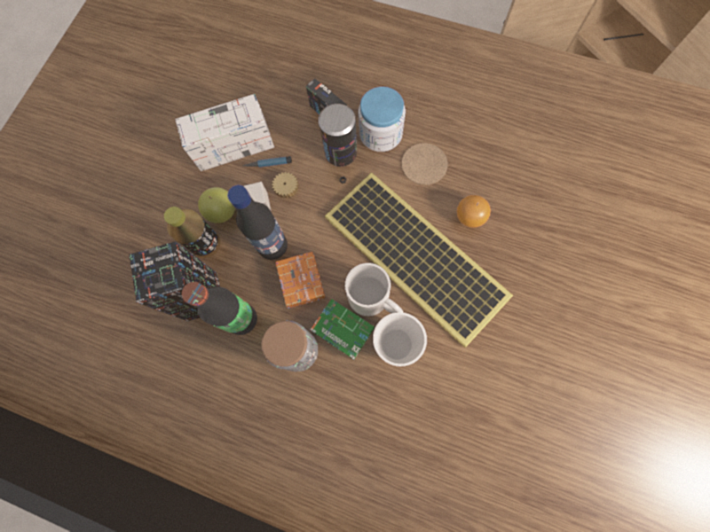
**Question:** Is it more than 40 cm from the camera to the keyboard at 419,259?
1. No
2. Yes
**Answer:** 2. Yes

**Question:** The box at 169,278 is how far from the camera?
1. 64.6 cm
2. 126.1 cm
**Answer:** 1. 64.6 cm

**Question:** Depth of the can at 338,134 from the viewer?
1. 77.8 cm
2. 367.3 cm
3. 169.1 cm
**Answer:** 1. 77.8 cm

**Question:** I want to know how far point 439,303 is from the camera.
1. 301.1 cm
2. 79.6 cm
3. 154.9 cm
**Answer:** 2. 79.6 cm

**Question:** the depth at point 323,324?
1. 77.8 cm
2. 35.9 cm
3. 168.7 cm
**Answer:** 1. 77.8 cm

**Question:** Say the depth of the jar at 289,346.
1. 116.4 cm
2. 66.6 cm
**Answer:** 2. 66.6 cm

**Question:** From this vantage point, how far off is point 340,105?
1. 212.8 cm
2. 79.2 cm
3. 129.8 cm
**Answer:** 2. 79.2 cm

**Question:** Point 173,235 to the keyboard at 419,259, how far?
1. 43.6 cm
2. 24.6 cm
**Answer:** 1. 43.6 cm

